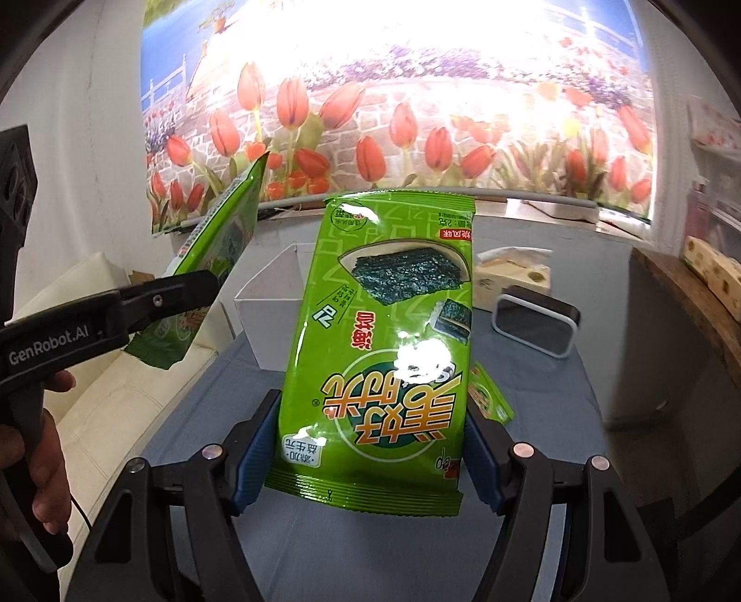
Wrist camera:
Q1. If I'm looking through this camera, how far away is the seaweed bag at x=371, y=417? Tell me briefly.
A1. Approximately 3.8 inches.

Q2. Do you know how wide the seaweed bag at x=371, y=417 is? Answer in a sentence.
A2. It's about 2.6 inches across.

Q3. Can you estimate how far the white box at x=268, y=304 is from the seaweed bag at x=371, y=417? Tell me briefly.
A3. Approximately 10.4 inches.

